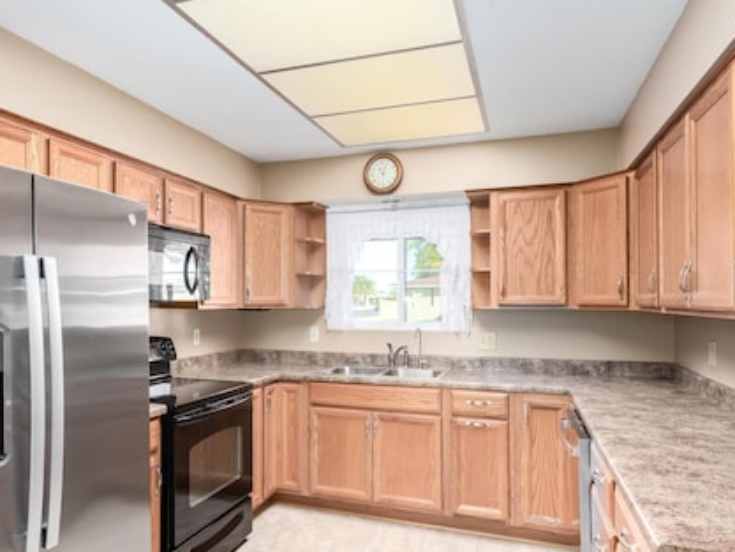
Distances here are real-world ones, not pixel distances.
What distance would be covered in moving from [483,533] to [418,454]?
1.95 feet

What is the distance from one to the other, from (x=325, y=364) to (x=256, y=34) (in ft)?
8.46

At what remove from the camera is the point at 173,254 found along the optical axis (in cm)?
270

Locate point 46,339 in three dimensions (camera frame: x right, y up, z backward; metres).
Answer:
(-0.92, -0.18, -1.43)

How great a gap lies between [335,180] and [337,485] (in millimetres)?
2261

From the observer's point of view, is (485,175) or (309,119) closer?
(309,119)

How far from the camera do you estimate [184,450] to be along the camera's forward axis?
94.9 inches

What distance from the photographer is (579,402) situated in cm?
260

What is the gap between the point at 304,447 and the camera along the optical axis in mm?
3516

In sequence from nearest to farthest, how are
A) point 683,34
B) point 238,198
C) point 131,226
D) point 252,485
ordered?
1. point 131,226
2. point 683,34
3. point 252,485
4. point 238,198

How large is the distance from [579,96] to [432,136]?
0.94m

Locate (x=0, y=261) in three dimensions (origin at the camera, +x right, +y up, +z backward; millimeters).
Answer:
(-976, 38, -1332)

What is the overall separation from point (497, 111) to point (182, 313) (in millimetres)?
2378

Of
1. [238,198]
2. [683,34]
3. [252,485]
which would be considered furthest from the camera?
[238,198]

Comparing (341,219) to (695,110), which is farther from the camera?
(341,219)

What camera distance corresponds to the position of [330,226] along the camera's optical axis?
4.26m

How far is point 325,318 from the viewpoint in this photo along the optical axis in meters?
4.23

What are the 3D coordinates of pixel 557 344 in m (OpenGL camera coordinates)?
(1.28, -0.48, -3.73)

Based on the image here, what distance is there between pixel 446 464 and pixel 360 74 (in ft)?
7.52

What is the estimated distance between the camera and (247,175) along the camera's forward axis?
420 cm

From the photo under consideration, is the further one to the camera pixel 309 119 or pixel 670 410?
pixel 309 119

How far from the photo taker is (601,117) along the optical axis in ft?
11.3

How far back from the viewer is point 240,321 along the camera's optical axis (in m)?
4.31
